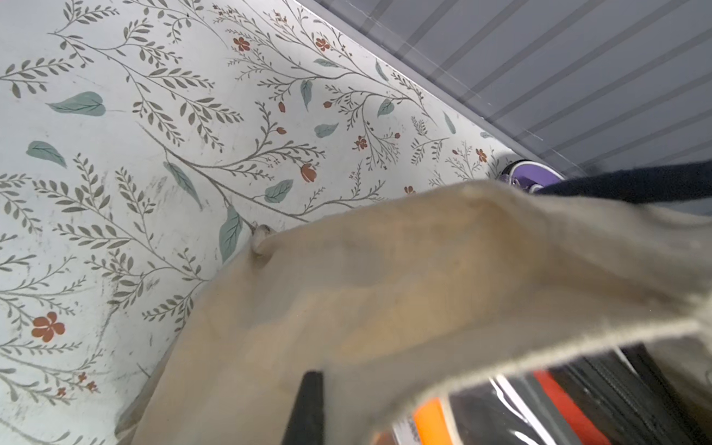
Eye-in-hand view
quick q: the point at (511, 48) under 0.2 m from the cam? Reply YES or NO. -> NO
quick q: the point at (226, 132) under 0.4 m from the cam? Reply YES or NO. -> YES
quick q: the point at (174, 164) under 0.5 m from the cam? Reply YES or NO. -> YES
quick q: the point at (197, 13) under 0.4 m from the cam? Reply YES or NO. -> YES
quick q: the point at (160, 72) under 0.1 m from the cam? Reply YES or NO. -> NO
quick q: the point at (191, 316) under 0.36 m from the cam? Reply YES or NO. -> YES
